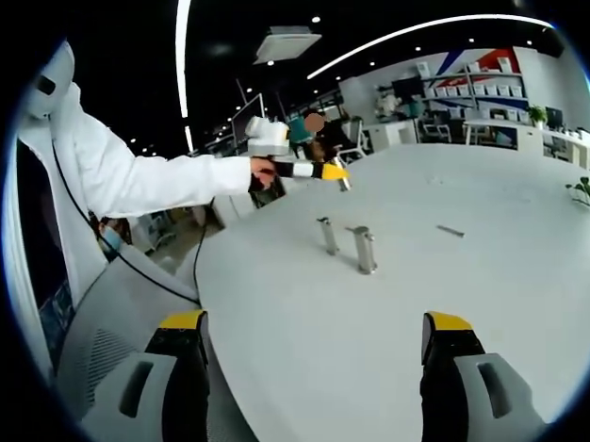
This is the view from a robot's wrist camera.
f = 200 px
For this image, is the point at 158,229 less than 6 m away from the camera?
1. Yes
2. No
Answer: 1.
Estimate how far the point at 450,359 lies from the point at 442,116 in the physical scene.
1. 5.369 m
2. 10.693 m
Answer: 1.
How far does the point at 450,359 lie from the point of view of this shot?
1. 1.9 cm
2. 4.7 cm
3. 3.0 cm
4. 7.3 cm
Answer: 2.
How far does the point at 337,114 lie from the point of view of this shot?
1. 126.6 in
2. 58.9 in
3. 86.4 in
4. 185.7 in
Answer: 4.
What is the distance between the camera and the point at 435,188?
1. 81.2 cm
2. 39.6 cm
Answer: 2.
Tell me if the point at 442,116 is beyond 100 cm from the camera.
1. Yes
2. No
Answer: 1.
